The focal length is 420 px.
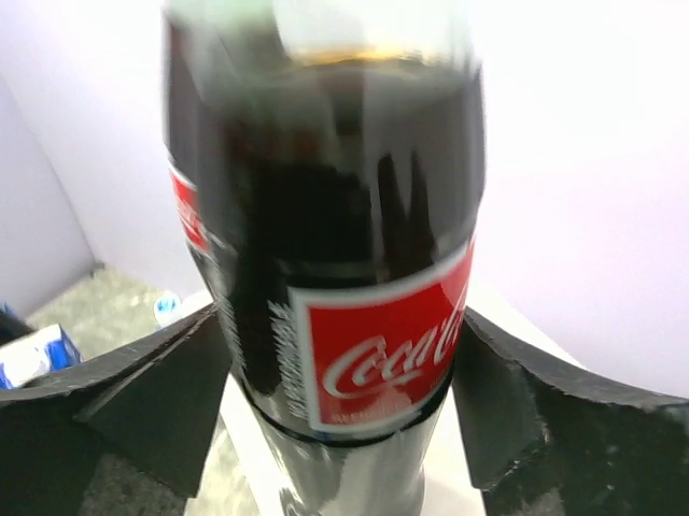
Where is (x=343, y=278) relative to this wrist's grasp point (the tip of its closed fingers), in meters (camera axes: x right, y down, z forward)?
(0.004, -0.014, -0.074)

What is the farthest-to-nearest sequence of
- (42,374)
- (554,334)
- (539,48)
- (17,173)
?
(17,173) > (554,334) > (42,374) > (539,48)

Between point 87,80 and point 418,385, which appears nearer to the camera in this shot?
point 418,385

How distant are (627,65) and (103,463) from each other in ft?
1.272

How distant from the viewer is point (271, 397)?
0.330 feet

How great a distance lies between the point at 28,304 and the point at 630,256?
97.9 cm

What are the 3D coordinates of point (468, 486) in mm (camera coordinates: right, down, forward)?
(57, 114, 207)

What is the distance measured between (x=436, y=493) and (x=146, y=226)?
68.6 centimetres

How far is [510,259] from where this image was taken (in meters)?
0.437

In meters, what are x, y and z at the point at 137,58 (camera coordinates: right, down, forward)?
(-0.272, -0.249, 0.529)

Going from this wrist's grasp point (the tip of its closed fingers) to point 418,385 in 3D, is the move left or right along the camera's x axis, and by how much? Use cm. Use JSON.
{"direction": "right", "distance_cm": 2.1}

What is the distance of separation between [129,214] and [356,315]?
774mm

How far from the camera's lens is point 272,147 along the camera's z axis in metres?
0.066

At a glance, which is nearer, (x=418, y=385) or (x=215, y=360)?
(x=418, y=385)

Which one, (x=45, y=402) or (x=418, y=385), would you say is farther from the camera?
(x=418, y=385)

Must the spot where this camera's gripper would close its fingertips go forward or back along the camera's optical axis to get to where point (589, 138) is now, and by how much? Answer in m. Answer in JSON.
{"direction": "forward", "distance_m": 0.195}

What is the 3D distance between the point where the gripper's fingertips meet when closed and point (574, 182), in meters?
0.307

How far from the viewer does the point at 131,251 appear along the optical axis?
0.812 metres

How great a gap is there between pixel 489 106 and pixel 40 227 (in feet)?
2.722

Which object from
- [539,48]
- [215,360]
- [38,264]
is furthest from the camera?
[38,264]

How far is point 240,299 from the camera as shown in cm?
8.4

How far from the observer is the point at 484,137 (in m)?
0.378

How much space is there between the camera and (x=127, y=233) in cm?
78.2

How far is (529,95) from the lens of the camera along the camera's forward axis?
0.351 m

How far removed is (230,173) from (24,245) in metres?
0.916

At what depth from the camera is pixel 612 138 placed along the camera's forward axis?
13.25 inches

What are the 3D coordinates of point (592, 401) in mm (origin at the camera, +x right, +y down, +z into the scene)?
(34, 21, 60)
